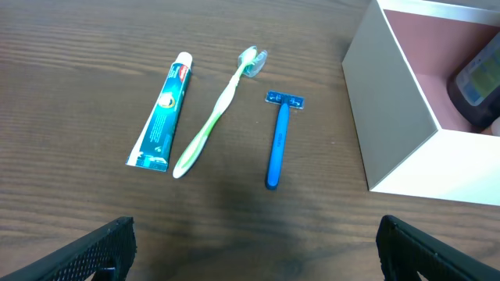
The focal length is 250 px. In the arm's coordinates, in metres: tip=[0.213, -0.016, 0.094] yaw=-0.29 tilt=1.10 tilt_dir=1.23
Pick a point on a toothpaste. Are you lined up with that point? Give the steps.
Toothpaste: at (150, 153)
Spot straight below the gripper: (232, 277)
Offset right in the image ≈ -0.077 m
Offset up in the image ≈ 0.093 m
Image right, in the arm's axes = (cos(yaw), sin(yaw)) = (cos(-0.29), sin(-0.29)) = (0.958, -0.286)
Image up, in the arm's axes = (-sin(yaw), cos(yaw)) = (0.286, 0.958)
Move = offset right × image right + offset up × image up = -0.077 × (0.958, -0.286) + 0.093 × (0.286, 0.958) = (-0.047, 0.111) m
New position = tip + move = (0.213, -0.016) + (-0.047, 0.111) = (0.166, 0.095) m
Length of the move = √((-0.047)² + 0.111²) = 0.121 m
Lined up (within 0.02 m)? 0.121 ≥ 0.02, so no
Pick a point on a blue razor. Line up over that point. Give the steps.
Blue razor: at (289, 101)
Spot straight below the gripper: (232, 277)
Offset right in the image ≈ 0.053 m
Offset up in the image ≈ 0.173 m
Image right, in the arm's axes = (cos(yaw), sin(yaw)) = (cos(-0.29), sin(-0.29)) = (0.958, -0.286)
Image up, in the arm's axes = (-sin(yaw), cos(yaw)) = (0.286, 0.958)
Move = offset right × image right + offset up × image up = 0.053 × (0.958, -0.286) + 0.173 × (0.286, 0.958) = (0.100, 0.151) m
New position = tip + move = (0.213, -0.016) + (0.100, 0.151) = (0.313, 0.135) m
Length of the move = √(0.100² + 0.151²) = 0.181 m
Lined up to begin with (within 0.02 m)? 0.181 ≥ 0.02, so no
